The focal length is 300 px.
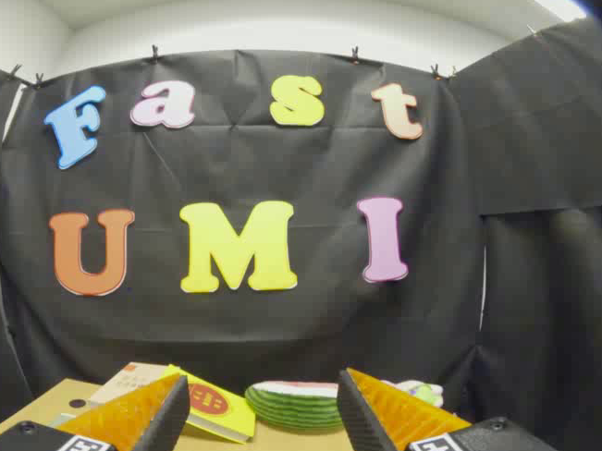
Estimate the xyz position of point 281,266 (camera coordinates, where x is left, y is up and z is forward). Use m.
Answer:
(0.058, -0.143, 0.917)

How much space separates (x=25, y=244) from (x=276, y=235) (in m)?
0.917

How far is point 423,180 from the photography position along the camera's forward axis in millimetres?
1018

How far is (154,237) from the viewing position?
33.79 inches

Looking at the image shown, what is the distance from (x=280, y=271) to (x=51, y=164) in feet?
3.162

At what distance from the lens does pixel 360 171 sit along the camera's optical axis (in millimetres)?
997

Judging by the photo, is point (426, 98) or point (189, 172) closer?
point (189, 172)

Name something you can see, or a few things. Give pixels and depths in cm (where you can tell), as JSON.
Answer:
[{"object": "yellow booklet", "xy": [216, 412], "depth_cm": 54.8}, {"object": "small light toy", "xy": [424, 394]}]

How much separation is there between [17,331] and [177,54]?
139.4cm

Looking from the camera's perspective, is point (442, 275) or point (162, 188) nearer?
point (162, 188)

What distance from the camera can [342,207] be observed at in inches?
38.40

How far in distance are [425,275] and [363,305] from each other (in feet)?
0.860

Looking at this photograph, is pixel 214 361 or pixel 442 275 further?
pixel 442 275

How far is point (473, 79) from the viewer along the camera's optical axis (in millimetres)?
977

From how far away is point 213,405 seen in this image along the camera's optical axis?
57.1cm

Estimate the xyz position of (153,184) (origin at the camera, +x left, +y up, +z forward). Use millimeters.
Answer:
(464, 163, 881)

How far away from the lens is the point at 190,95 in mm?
937

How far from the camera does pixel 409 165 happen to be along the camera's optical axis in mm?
1023
